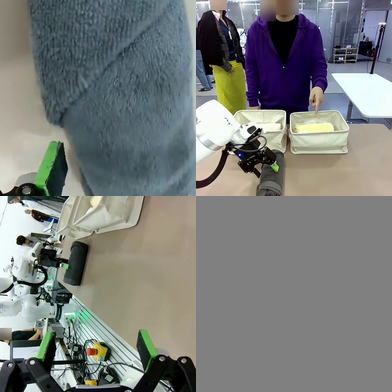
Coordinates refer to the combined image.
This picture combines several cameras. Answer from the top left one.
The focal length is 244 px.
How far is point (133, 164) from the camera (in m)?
0.132
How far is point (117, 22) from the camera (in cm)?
11.1
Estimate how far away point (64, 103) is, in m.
0.119
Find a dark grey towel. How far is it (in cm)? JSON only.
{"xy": [117, 94], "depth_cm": 12.0}
